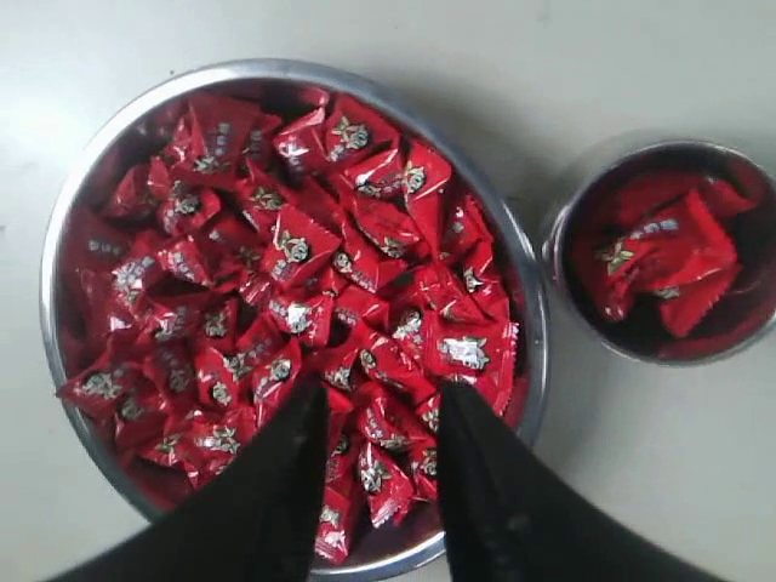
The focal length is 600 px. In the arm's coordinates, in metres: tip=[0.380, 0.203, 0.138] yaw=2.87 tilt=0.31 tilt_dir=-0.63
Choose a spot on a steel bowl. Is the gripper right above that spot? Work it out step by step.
Steel bowl: at (386, 552)
Where the gripper would land: (475, 269)
Offset right in the image ≈ -0.030 m
Offset up in the image ≈ -0.130 m
Image right, in the arm's axes = (cos(yaw), sin(yaw)) = (cos(2.87), sin(2.87)) = (-0.963, 0.268)
Image up, in the arm's axes = (-sin(yaw), cos(yaw)) = (-0.268, -0.963)
Move = offset right * image right + offset up * image up = -0.030 * (-0.963, 0.268) + (-0.130) * (-0.268, -0.963) = (0.064, 0.117) m
Goal = tip + move = (0.380, 0.203) + (0.064, 0.117) = (0.444, 0.320) m
Distance to move = sqrt(0.064^2 + 0.117^2) = 0.133 m
Lined up (within 0.02 m)? 0.133 >= 0.02, so no
